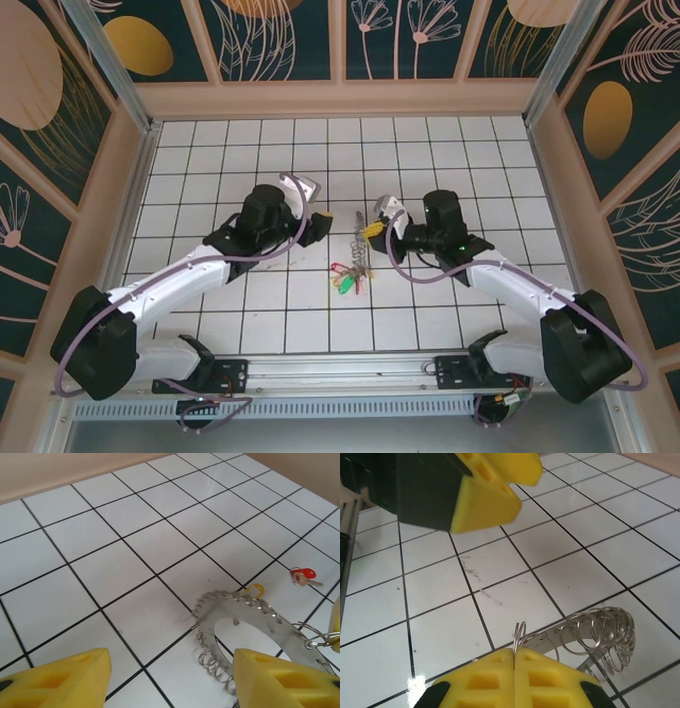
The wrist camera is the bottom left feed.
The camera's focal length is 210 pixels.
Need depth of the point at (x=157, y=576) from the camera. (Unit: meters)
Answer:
About 0.334 m
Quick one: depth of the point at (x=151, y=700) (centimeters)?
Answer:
About 23.5 cm
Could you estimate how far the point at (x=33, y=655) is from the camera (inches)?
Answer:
About 9.8 in
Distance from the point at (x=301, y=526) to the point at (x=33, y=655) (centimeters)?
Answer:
About 53.6 cm
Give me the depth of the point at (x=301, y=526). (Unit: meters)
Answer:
About 0.452 m
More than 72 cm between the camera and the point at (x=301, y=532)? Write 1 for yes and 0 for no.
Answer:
0
